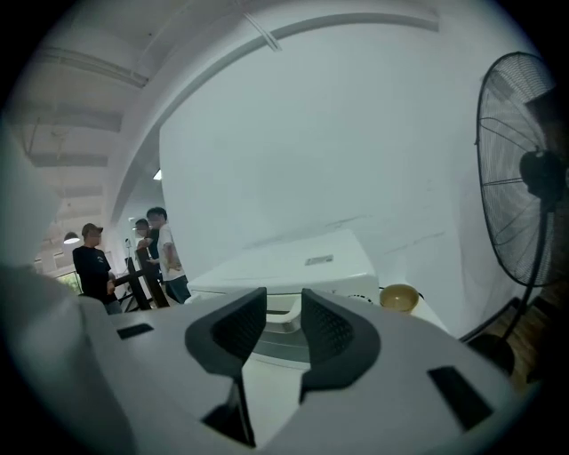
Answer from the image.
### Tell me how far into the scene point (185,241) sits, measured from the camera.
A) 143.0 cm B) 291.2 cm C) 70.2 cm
C)

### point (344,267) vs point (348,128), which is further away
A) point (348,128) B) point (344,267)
A)

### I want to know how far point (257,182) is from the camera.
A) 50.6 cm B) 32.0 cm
A)

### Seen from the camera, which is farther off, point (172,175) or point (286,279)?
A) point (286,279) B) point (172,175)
B)

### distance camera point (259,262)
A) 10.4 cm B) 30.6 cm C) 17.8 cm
B)

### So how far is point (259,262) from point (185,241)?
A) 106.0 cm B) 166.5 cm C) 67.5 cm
C)

